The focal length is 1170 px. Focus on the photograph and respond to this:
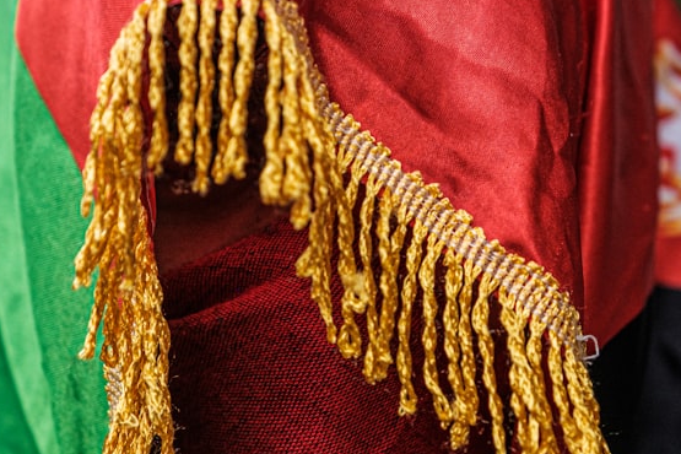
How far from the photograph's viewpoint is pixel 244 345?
128 centimetres

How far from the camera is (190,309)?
1.26 meters

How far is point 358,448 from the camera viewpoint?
1300 millimetres

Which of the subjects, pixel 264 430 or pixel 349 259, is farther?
pixel 264 430

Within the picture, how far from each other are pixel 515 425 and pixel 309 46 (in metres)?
0.50

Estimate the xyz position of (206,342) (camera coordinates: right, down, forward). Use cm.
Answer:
(-15, 13, 127)

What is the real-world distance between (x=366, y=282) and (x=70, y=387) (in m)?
0.45

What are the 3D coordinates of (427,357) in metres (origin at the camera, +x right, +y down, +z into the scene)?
(0.08, 0.13, 1.11)

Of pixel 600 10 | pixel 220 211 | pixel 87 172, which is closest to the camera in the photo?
pixel 87 172

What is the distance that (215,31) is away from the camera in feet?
3.39

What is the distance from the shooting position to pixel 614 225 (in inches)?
55.2

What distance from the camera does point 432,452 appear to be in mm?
1322

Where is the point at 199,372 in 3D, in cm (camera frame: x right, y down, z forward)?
(-16, 16, 129)

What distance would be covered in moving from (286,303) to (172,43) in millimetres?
323

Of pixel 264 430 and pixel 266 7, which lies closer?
pixel 266 7

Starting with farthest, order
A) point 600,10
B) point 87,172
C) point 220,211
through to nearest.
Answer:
point 600,10, point 220,211, point 87,172

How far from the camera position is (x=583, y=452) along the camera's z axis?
1108mm

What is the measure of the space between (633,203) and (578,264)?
0.30m

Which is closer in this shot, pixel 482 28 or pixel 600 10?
pixel 482 28

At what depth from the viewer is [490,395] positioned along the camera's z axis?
3.66 feet

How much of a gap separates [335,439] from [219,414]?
0.13 m

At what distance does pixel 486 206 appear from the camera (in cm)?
116

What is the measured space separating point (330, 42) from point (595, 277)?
433 mm
